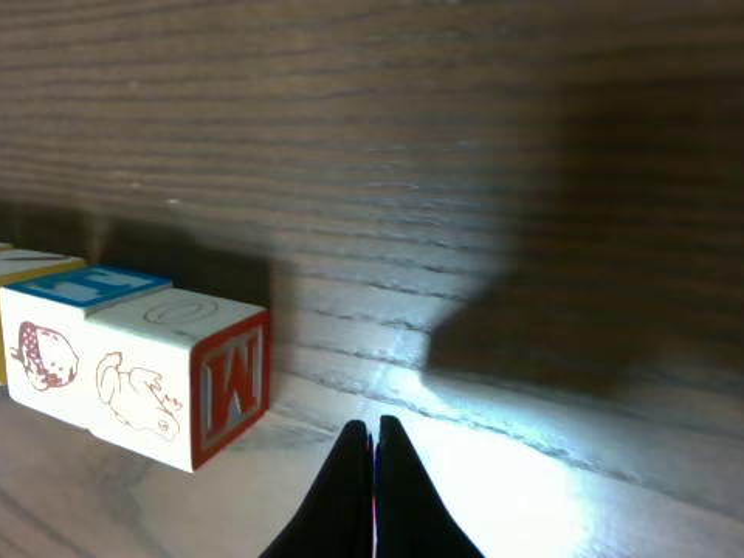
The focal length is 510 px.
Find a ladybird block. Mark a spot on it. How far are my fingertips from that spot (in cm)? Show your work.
Where the fingertips would meet: at (363, 461), depth ≈ 9.5 cm
Ladybird block: at (50, 303), depth ≈ 11.3 cm
Forward = object depth - fingertip depth = 11.3 - 9.5 = 1.8 cm
Right of the fingertips ≈ -7.1 cm
Down from the fingertips ≈ -2.9 cm
Distance = √(forward² + right² + down²) = √(1.8² + (-7.1)² + (-2.9)²) = 7.9 cm
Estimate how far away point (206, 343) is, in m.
0.105
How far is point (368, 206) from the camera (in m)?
0.110
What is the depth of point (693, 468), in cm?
9.5
